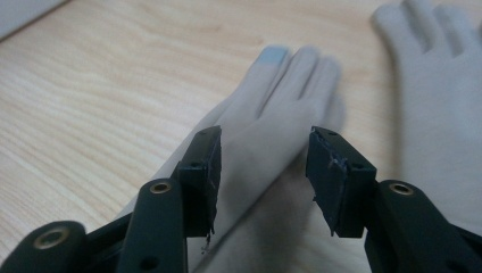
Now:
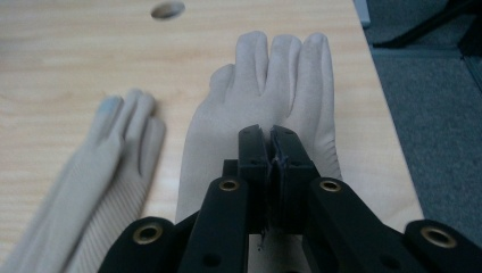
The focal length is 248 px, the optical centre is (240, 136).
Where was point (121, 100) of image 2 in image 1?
[291, 55]
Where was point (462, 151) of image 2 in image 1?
out of view
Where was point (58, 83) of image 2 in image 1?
[207, 11]
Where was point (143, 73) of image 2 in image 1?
[314, 30]
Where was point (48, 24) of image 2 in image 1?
out of view
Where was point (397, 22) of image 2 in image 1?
out of view
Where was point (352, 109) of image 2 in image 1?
out of view
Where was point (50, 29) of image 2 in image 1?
out of view
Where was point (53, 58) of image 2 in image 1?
out of view
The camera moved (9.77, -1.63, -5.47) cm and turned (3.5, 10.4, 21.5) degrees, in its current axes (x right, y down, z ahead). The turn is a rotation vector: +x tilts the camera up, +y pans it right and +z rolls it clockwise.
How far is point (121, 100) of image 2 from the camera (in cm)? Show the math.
In image 1: (291, 55)
Lens distortion: small
Corrected for the turn = (291, 55) rotated by (-3.5, -10.4, -21.5) degrees = (216, 67)
Disparity in x = 216 - 121 = 95 px
Pixels from centre = 216 - 240 = -24 px
Depth = (focal length * move right - pixels from centre * move ahead) / disparity = (248 * 9.77 - (-24) * (-5.47)) / 95 = (2422.96 - 131.28) / 95 = 2291.68 / 95 = 24.1 cm
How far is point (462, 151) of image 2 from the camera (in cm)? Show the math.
In image 1: out of view, so can't triangulate
Depth by eye: about 84.1 cm
